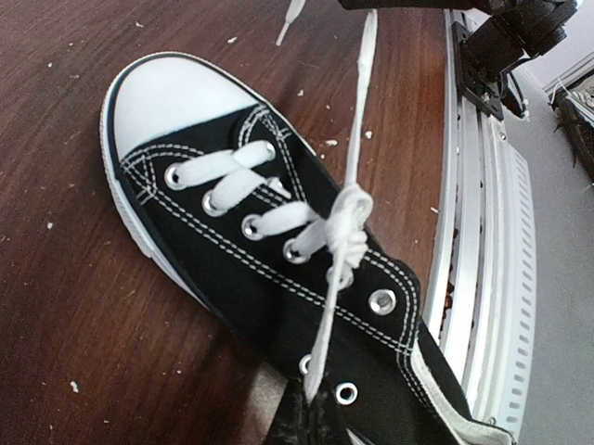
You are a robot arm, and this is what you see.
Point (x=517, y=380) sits 0.18 m from the camera.
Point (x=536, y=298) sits 0.22 m from the camera.
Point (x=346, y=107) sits 0.20 m from the camera.
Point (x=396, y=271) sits 0.10 m from the camera.
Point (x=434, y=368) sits 0.12 m from the camera.
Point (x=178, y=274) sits 0.11 m from the camera.
